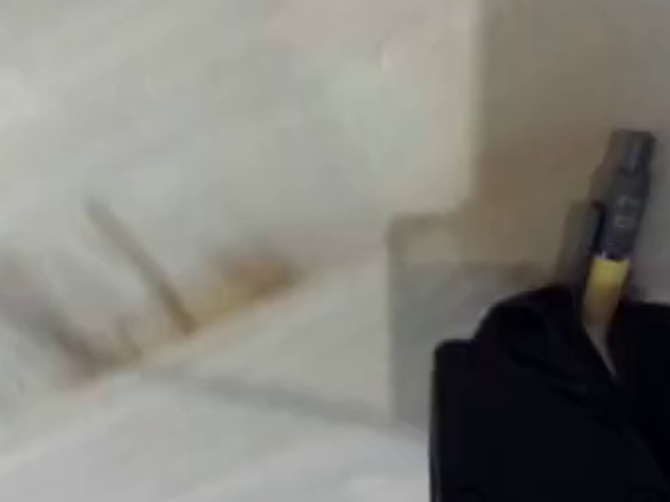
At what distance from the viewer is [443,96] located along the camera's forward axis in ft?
0.59

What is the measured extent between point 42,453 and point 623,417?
175 millimetres

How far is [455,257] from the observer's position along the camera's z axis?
19.9cm

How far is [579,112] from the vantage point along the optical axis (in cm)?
18.1

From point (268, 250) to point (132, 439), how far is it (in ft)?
0.25

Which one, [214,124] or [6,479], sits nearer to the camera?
[214,124]

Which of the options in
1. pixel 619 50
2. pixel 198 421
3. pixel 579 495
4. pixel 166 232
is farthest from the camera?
pixel 198 421

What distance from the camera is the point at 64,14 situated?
179 mm

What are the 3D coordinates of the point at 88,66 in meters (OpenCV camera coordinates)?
(-0.059, -0.044, 0.184)

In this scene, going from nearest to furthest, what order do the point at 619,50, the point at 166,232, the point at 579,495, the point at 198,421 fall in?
the point at 579,495 → the point at 619,50 → the point at 166,232 → the point at 198,421

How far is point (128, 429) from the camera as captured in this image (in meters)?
0.23

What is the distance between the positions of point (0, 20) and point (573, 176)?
145 millimetres

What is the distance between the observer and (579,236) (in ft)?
0.64

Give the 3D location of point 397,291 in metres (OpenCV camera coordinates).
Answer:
(0.018, 0.012, 0.204)

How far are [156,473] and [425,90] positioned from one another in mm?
144

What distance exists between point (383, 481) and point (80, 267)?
0.11m

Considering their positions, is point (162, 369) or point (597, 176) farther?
point (162, 369)

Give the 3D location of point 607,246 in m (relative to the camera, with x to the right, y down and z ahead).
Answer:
(0.076, -0.001, 0.196)

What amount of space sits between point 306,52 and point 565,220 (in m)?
0.08

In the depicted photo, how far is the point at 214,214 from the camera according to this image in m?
0.20

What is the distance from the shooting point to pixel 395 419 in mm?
222

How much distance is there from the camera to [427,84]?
0.18 metres

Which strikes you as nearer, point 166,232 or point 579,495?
point 579,495
